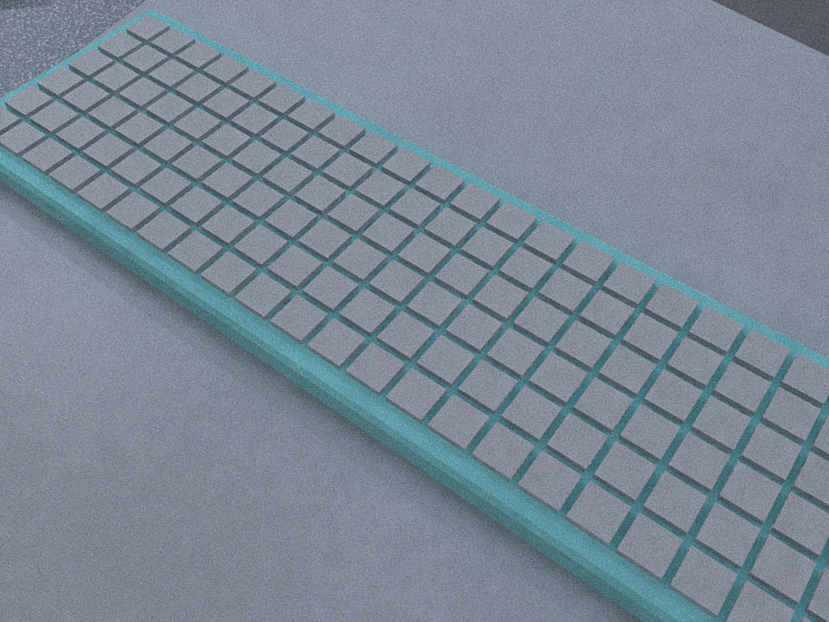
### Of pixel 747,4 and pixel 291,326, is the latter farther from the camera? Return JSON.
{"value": false}

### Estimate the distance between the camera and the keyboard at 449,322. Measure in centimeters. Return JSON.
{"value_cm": 32.2}

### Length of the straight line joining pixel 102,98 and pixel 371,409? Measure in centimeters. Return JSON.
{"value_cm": 21.7}

